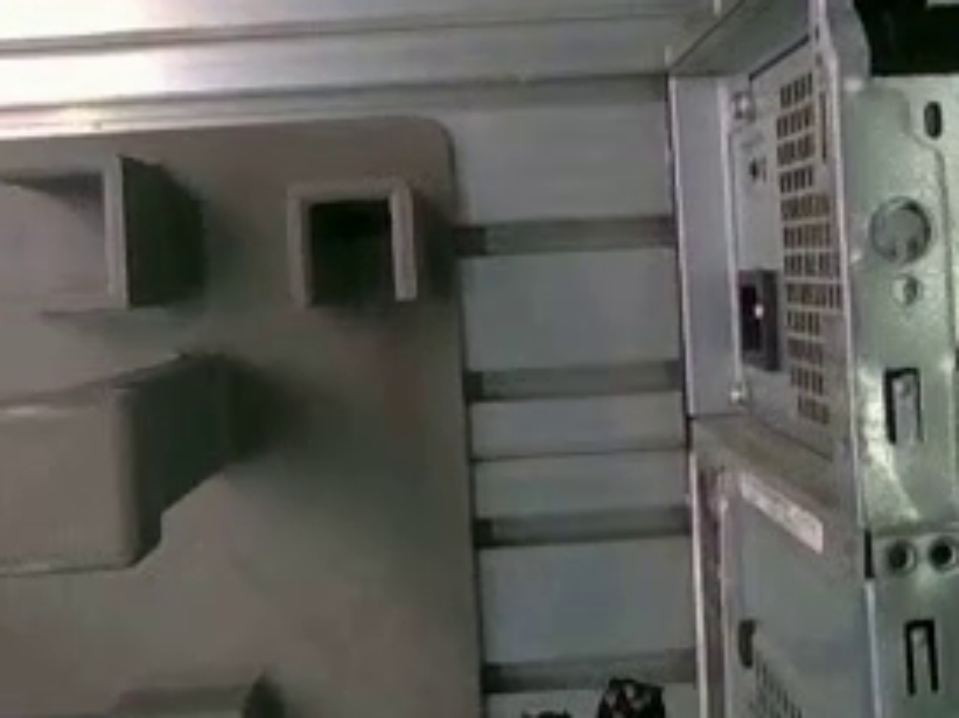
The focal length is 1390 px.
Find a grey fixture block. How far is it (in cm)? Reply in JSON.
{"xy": [82, 474], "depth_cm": 23.2}
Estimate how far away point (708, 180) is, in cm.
37.1
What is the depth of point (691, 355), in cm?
37.1
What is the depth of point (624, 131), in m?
0.382
